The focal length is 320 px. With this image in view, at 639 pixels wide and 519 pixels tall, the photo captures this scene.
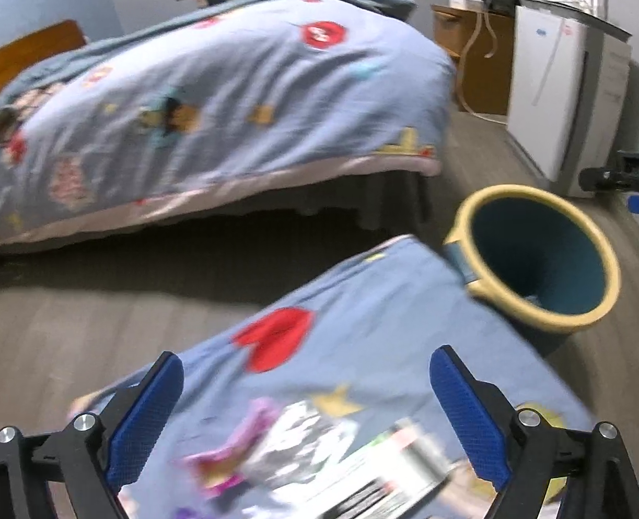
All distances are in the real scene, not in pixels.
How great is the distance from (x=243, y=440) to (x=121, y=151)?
59.0cm

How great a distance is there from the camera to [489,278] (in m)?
0.33

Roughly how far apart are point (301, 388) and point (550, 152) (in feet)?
3.19

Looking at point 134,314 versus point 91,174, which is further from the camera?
point 134,314

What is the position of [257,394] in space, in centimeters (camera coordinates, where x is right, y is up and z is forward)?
(-6.2, -13.7, 30.2)

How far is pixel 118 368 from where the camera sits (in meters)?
0.58

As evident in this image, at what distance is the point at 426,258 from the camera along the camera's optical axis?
39.3 centimetres

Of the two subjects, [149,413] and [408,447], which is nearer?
[149,413]

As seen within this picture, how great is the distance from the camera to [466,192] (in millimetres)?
862

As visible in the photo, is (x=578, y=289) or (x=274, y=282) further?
(x=274, y=282)

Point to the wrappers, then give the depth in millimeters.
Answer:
[293, 447], 256 millimeters

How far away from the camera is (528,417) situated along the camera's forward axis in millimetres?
64

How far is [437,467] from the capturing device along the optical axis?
8.60 inches

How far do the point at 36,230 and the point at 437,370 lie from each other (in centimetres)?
104.9

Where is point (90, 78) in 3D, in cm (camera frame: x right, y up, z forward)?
(-55.9, 45.2, 54.7)

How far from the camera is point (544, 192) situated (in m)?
0.42

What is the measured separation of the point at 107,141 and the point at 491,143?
4.063 feet

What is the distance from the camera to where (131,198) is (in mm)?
588

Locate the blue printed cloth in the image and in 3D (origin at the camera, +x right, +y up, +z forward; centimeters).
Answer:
(360, 317), at (4.6, -6.4, 35.1)
